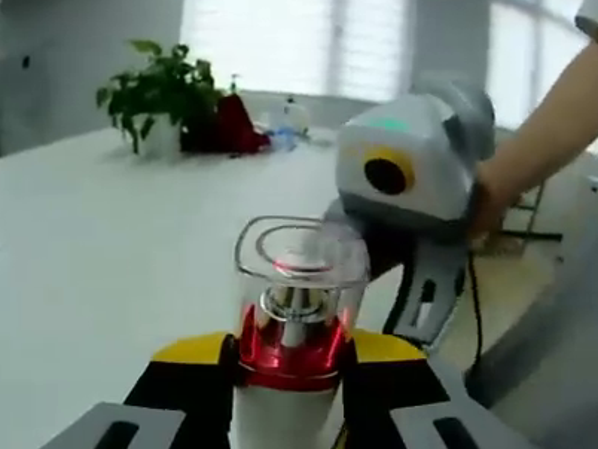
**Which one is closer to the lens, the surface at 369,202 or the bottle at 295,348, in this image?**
bottle at 295,348

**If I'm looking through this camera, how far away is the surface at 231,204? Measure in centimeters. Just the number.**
56.8

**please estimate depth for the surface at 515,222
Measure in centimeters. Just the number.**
239.7

